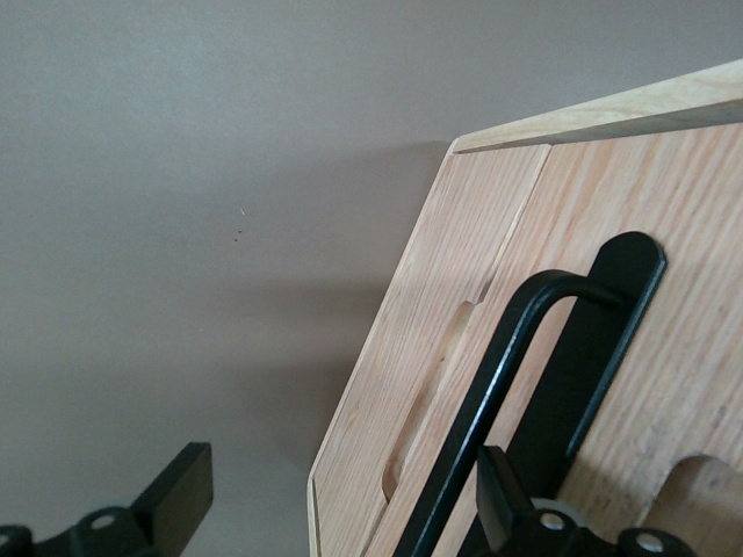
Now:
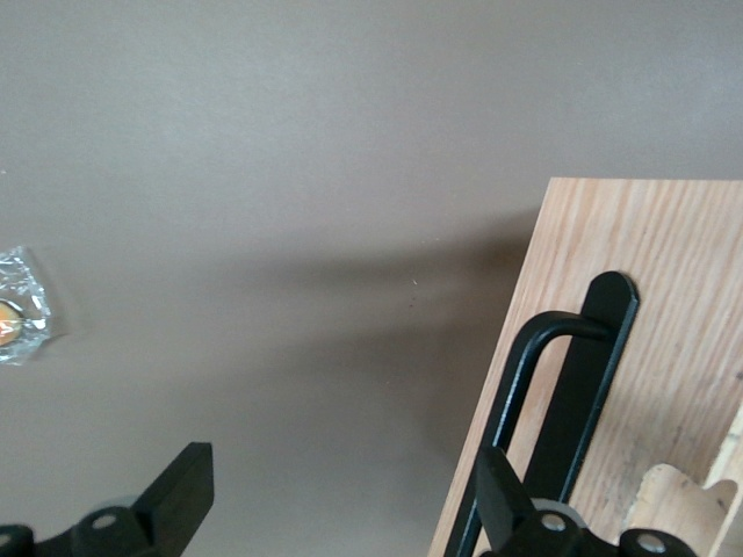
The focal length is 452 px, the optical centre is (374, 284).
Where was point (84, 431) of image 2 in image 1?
out of view
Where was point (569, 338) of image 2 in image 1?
moved
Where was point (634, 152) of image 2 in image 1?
[505, 105]
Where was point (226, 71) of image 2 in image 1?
out of view
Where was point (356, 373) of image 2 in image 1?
[157, 316]
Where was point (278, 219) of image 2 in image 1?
[62, 106]
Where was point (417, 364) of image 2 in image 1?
[235, 316]
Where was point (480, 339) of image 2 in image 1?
[314, 295]
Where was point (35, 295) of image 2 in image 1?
out of view
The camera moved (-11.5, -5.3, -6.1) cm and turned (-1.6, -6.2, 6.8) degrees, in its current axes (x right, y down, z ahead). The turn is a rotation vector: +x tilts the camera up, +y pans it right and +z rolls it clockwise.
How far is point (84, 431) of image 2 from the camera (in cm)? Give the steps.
In image 1: out of view, so can't triangulate
Depth by eye ≈ 41.8 cm
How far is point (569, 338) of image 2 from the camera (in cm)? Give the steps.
In image 1: it moved, so can't triangulate
Depth by eye ≈ 20.9 cm
